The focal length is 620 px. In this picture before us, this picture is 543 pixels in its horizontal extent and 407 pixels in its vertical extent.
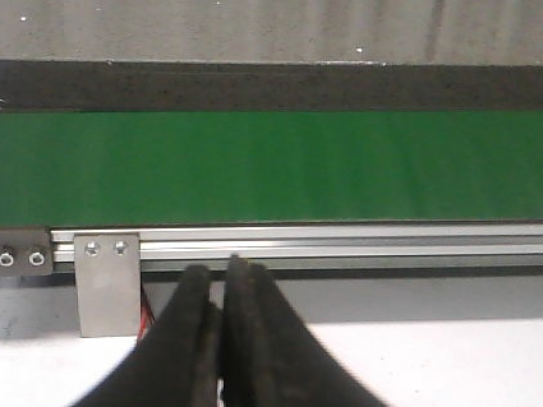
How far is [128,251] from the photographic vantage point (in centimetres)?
32.4

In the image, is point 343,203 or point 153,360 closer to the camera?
point 153,360

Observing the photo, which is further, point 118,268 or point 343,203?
point 343,203

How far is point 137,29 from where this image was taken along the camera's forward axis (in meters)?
0.547

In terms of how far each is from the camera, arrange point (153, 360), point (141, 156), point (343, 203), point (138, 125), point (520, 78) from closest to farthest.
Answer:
point (153, 360)
point (343, 203)
point (141, 156)
point (138, 125)
point (520, 78)

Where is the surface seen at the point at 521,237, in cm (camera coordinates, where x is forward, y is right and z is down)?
(35.9, 13.7, 1.8)

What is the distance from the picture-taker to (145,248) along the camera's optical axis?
32.9 cm

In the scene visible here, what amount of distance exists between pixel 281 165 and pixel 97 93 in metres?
0.182

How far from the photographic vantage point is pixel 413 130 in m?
0.446

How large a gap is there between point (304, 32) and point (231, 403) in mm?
505

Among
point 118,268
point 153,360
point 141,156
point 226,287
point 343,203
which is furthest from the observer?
point 141,156

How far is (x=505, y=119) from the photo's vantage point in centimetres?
47.1

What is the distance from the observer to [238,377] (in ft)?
0.322

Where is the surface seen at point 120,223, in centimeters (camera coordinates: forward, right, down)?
(32.3, -7.9, 1.1)

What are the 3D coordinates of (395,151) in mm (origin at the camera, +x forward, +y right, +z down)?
(417, 81, -35)

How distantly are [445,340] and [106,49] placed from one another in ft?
1.086

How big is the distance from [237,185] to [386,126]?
0.138 metres

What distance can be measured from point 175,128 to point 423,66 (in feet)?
0.699

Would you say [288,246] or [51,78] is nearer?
[288,246]

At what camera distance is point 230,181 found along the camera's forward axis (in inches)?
14.55

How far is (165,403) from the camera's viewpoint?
0.237 ft

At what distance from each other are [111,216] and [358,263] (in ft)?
0.451

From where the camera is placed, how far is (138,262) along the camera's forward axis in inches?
12.93
